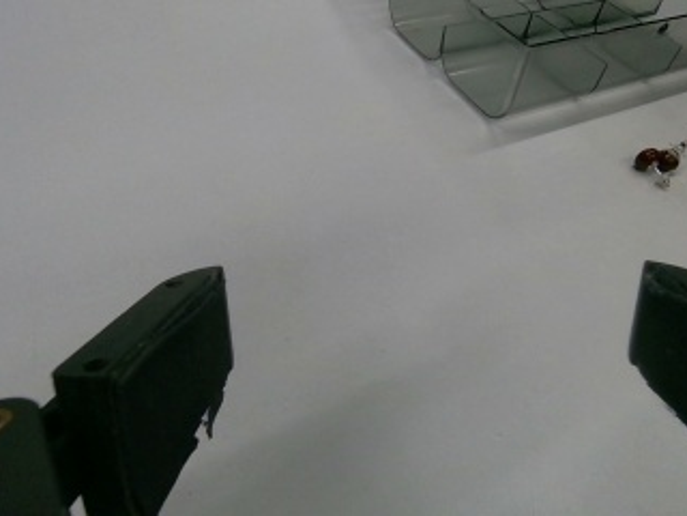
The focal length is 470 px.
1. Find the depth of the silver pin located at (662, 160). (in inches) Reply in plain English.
The silver pin located at (662, 160) lies at roughly 8.3 inches from the camera.
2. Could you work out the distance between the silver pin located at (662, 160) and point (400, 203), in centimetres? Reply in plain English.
The distance separating the silver pin located at (662, 160) and point (400, 203) is roughly 13.2 centimetres.
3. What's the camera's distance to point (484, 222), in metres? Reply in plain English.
Point (484, 222) lies at roughly 0.191 metres from the camera.
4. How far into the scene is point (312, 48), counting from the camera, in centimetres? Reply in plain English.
The estimated depth of point (312, 48) from the camera is 27.4 centimetres.
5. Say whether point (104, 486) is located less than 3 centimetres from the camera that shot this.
No
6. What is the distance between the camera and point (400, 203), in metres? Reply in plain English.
The z-distance from the camera to point (400, 203) is 0.197 metres.
